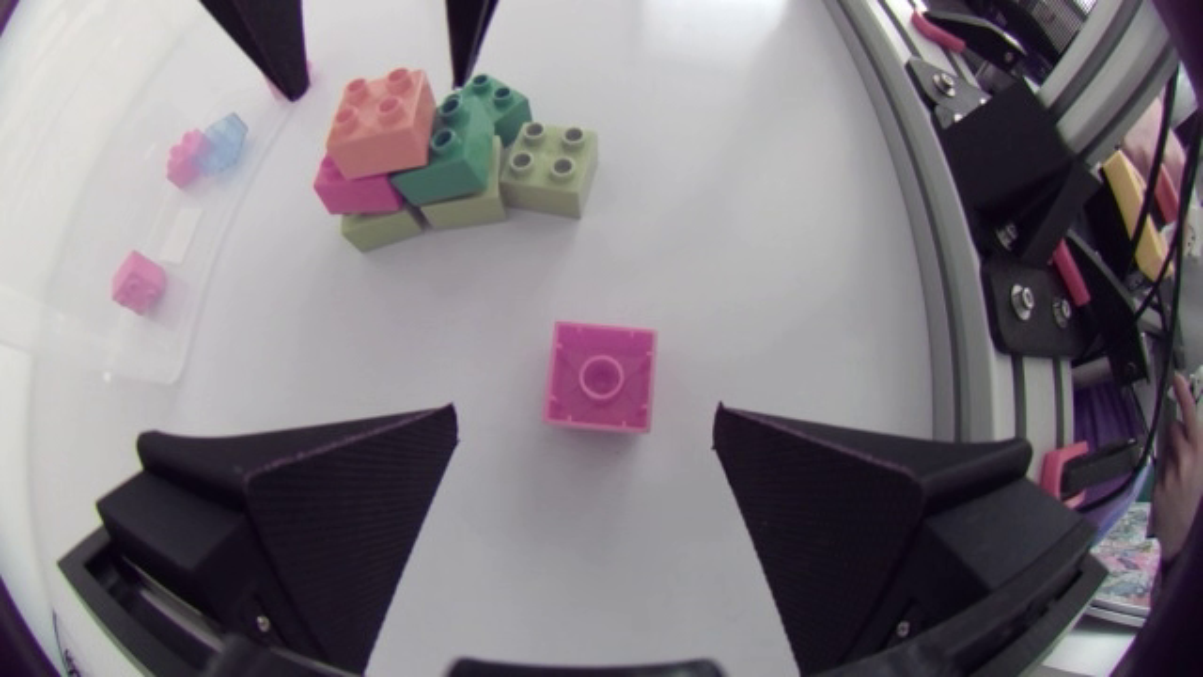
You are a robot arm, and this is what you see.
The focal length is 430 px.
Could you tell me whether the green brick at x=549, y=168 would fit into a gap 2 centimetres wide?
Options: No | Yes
No
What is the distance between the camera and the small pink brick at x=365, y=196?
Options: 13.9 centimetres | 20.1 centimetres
13.9 centimetres
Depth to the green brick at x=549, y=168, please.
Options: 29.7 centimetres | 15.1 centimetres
15.1 centimetres
